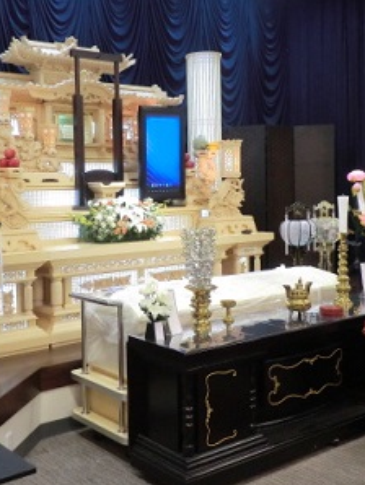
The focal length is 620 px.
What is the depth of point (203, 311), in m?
3.186
